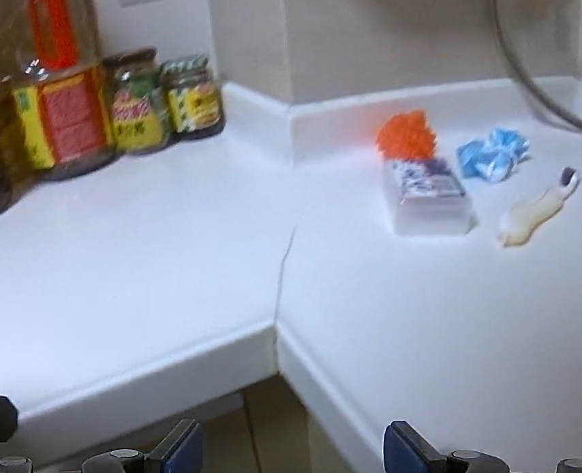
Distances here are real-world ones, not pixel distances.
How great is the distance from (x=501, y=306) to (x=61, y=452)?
0.274 meters

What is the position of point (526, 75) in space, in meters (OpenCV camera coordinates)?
(0.288, -0.207, 0.564)

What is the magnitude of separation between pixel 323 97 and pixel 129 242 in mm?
235

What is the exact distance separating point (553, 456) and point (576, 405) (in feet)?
0.123

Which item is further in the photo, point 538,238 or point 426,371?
point 538,238

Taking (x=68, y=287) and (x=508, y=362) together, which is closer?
(x=508, y=362)

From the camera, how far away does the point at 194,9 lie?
2.017ft

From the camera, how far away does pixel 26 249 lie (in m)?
0.413

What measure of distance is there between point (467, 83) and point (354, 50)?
0.163 m

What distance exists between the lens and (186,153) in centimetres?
57.9

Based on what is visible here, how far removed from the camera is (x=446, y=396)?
0.229 meters

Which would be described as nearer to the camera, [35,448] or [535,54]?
[35,448]

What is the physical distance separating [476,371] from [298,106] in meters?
0.324

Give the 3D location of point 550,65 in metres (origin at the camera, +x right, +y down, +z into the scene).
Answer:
(0.354, -0.247, 0.613)

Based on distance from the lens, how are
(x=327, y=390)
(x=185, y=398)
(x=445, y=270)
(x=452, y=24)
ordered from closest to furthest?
(x=327, y=390) → (x=185, y=398) → (x=445, y=270) → (x=452, y=24)

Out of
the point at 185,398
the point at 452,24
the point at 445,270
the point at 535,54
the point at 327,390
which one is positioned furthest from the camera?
the point at 535,54

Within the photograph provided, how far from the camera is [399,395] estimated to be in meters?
0.233

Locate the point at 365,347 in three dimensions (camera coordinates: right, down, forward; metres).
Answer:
(0.040, 0.059, 0.266)

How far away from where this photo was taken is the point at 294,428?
1.224 ft

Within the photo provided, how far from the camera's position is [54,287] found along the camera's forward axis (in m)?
0.352

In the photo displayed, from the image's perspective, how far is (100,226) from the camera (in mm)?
432

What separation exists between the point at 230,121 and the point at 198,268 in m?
0.313

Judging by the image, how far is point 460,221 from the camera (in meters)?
0.360
